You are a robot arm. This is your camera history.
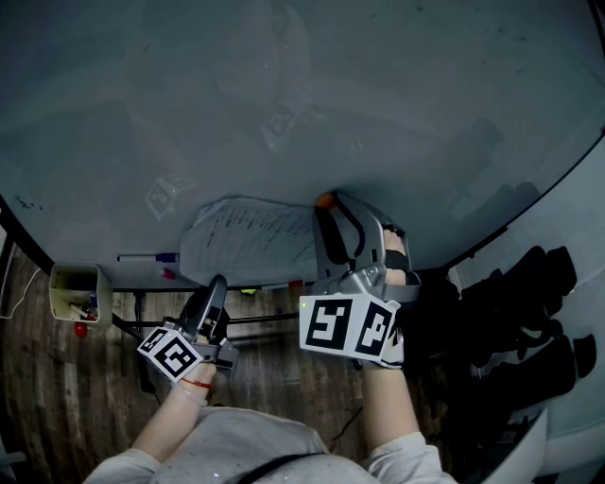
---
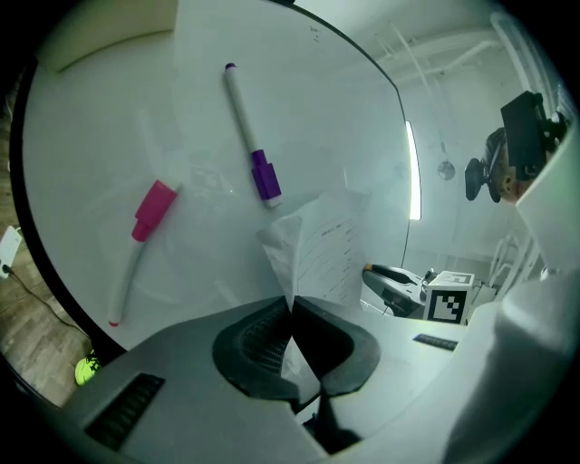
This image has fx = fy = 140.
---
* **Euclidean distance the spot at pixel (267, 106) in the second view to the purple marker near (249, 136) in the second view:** 4 centimetres.
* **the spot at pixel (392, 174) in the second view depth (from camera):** 29 centimetres.
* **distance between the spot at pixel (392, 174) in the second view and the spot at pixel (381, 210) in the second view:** 12 centimetres.
